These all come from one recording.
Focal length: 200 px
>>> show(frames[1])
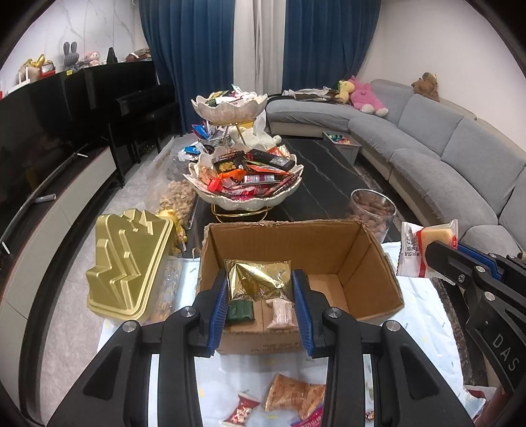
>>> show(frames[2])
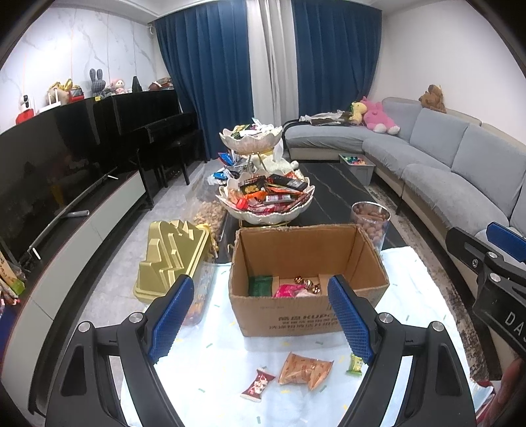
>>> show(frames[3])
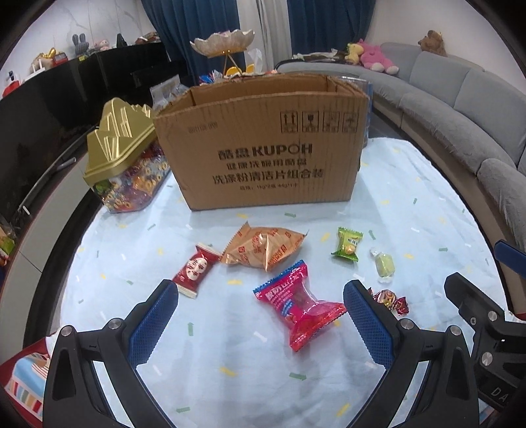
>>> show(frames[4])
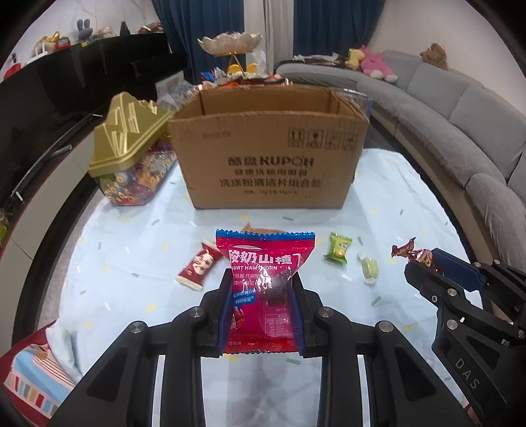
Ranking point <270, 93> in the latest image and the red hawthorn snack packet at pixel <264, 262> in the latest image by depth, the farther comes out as point <270, 93> in the latest image.
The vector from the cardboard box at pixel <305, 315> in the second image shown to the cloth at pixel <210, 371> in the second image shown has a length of 0.201 metres.
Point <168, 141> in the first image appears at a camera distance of 2.016 metres.
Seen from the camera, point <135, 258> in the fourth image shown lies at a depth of 0.250 metres.
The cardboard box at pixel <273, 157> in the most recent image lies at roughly 0.228 metres from the camera.
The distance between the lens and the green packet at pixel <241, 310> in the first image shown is 0.304 metres.
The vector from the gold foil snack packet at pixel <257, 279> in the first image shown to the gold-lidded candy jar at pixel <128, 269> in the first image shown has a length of 0.229 metres.
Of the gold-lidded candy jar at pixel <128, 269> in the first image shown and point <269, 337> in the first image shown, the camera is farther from the gold-lidded candy jar at pixel <128, 269> in the first image shown.
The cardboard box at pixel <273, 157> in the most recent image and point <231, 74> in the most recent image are 0.845 metres apart.
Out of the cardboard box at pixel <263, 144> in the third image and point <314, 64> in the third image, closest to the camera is the cardboard box at pixel <263, 144> in the third image.
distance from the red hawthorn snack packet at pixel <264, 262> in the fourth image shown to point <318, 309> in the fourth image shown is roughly 0.041 metres
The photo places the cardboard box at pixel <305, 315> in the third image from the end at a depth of 0.275 metres.
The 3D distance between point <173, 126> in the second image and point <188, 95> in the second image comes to 0.810 metres.
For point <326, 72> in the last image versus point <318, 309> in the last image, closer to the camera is point <318, 309> in the last image.
